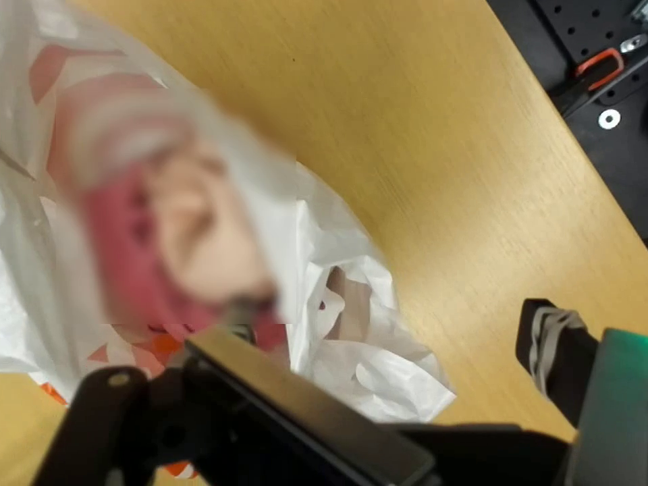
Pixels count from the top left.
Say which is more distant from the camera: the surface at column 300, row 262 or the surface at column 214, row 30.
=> Looks like the surface at column 214, row 30.
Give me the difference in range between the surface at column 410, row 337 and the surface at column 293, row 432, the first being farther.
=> It's 10.0 in farther away.
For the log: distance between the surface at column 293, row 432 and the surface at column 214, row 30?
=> Straight line: 16.6 in.
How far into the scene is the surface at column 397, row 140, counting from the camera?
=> The depth is 17.2 in.
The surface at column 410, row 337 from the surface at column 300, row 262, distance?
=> Around 4.6 in.
